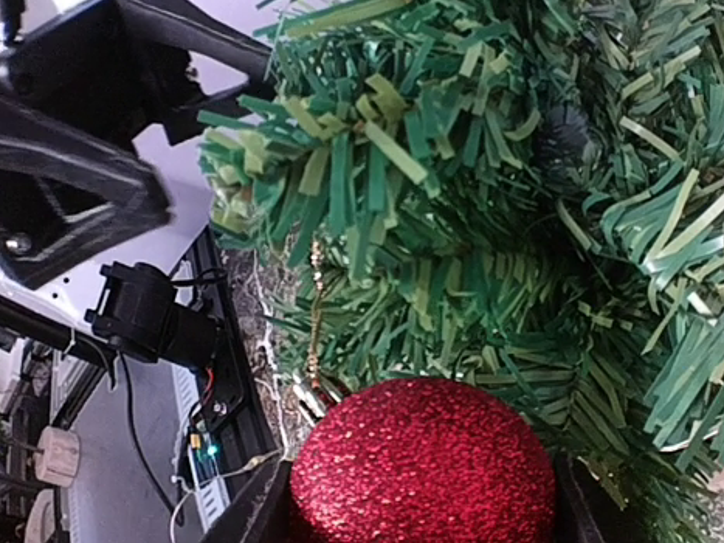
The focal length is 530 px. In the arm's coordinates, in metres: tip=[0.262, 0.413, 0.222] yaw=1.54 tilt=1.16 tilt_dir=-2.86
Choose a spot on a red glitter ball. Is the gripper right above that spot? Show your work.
Red glitter ball: at (422, 484)
Going straight down, the gripper lands at: (421, 487)
Offset right in the image ≈ 0.016 m
Offset up in the image ≈ -0.003 m
Image right, in the arm's axes = (cos(yaw), sin(yaw)) = (cos(1.54), sin(1.54)) = (0.031, 1.000)
Image up, in the arm's axes = (-sin(yaw), cos(yaw)) = (-1.000, 0.031)
Move = offset right · image right + offset up · image up = 0.016 · (0.031, 1.000) + (-0.003) · (-1.000, 0.031) = (0.003, 0.016) m
New position = tip + move = (0.262, 0.413) + (0.003, 0.016) = (0.265, 0.429) m
Distance to move = √(0.003² + 0.016²) = 0.016 m
Lined up (within 0.02 m)? 0.016 < 0.02, so yes
